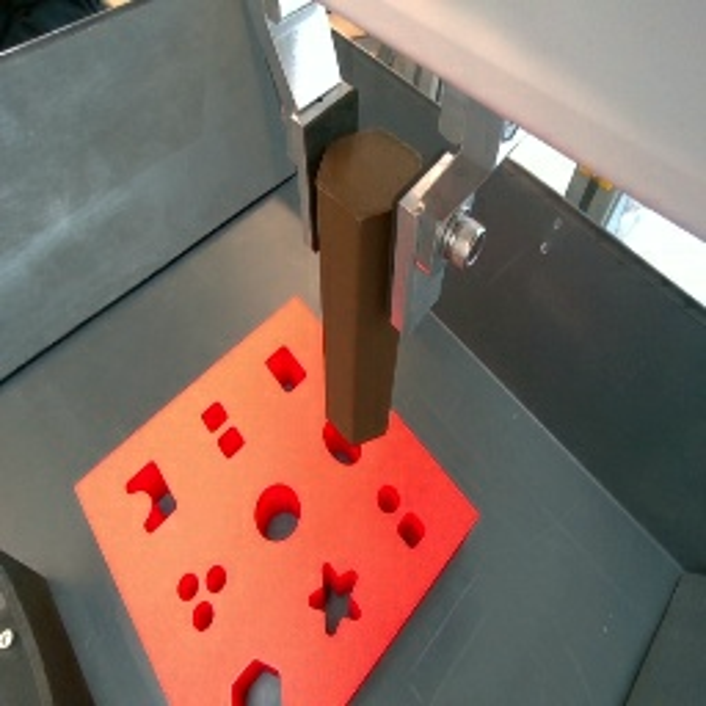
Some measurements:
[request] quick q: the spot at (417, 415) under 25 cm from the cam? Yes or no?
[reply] No.
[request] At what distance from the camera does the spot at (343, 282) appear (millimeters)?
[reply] Looks like 139 mm.
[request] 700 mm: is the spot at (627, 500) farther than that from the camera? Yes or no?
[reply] No.
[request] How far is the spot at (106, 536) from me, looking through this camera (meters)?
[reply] It's about 0.324 m away.
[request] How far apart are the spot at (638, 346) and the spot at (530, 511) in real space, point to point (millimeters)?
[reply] That's roughly 141 mm.
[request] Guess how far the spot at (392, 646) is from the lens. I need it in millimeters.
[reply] The spot at (392, 646) sits about 341 mm away.
